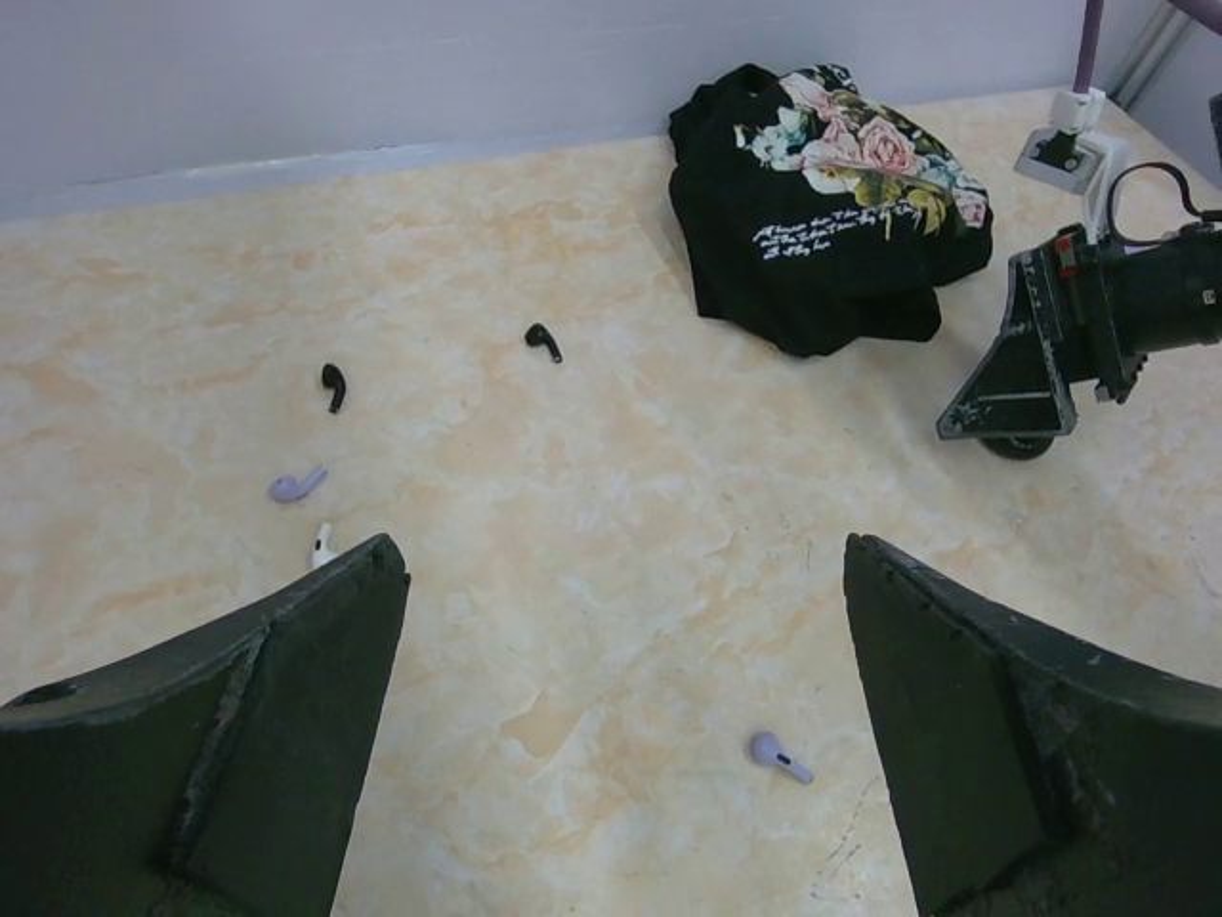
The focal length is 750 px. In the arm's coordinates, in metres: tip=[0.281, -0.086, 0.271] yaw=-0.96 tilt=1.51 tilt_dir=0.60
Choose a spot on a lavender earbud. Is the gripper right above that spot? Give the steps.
Lavender earbud: at (296, 484)
Where the gripper would land: (587, 819)
Gap right in the image: about -0.175 m
Gap up in the image: about 0.172 m
Image right, in the arm's axes = (cos(yaw), sin(yaw)) = (cos(-0.96), sin(-0.96)) = (0.574, -0.819)
Image up, in the arm's axes = (-sin(yaw), cos(yaw)) = (0.819, 0.574)
Move = gap right * image right + gap up * image up = -0.175 * (0.574, -0.819) + 0.172 * (0.819, 0.574) = (0.040, 0.242) m
Target = tip + move = (0.281, -0.086) + (0.040, 0.242) = (0.321, 0.156) m
Distance to move = sqrt(0.040^2 + 0.242^2) = 0.245 m
Lined up (within 0.02 m)? 0.245 >= 0.02, so no
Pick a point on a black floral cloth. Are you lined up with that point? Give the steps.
Black floral cloth: at (823, 199)
Where the gripper would land: (587, 819)
Gap right in the image: about 0.151 m
Gap up in the image: about 0.386 m
Image right, in the arm's axes = (cos(yaw), sin(yaw)) = (cos(-0.96), sin(-0.96)) = (0.574, -0.819)
Image up, in the arm's axes = (-sin(yaw), cos(yaw)) = (0.819, 0.574)
Move = gap right * image right + gap up * image up = 0.151 * (0.574, -0.819) + 0.386 * (0.819, 0.574) = (0.403, 0.098) m
Target = tip + move = (0.281, -0.086) + (0.403, 0.098) = (0.684, 0.012) m
Distance to move = sqrt(0.403^2 + 0.098^2) = 0.415 m
Lined up (within 0.02 m)? 0.415 >= 0.02, so no
